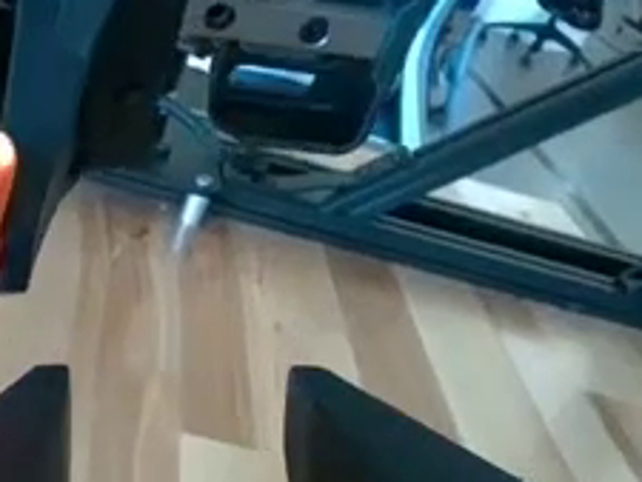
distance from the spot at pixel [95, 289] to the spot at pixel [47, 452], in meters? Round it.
Approx. 0.36 meters
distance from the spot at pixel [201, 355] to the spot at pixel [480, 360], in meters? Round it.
Approx. 0.17 meters
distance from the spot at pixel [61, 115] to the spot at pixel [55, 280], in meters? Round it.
Approx. 0.30 meters
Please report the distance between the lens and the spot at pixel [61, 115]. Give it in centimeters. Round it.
Approx. 14 centimeters
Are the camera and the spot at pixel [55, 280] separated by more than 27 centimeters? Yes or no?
Yes
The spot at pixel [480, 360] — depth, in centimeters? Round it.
Approx. 52 centimeters
